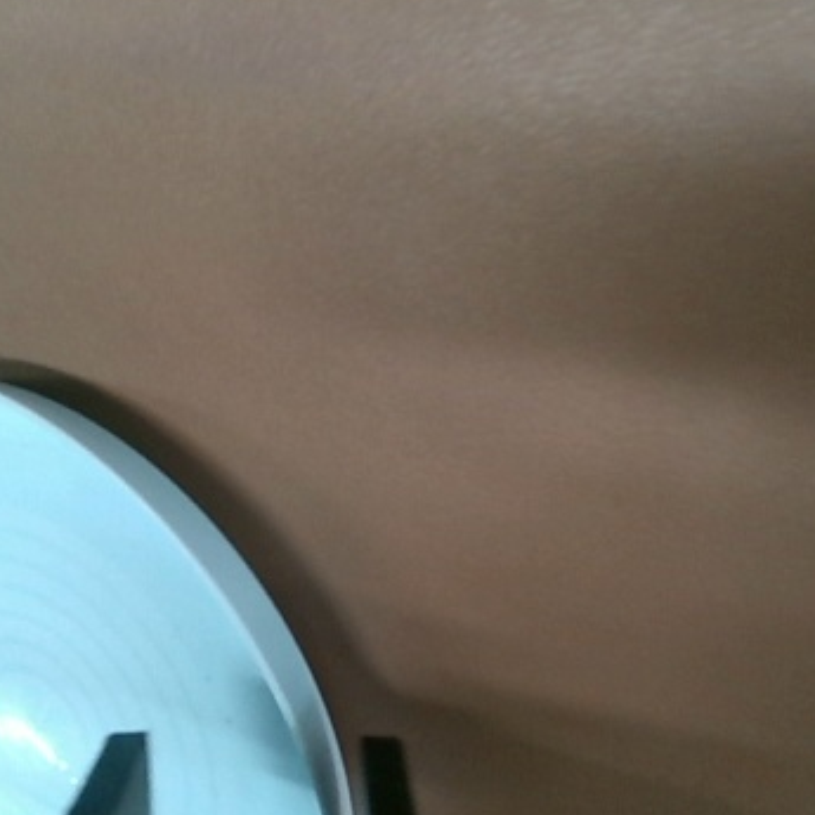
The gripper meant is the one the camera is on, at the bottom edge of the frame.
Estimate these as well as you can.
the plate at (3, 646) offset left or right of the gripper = Left by 6.2 cm
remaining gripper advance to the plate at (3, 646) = 5.2 cm
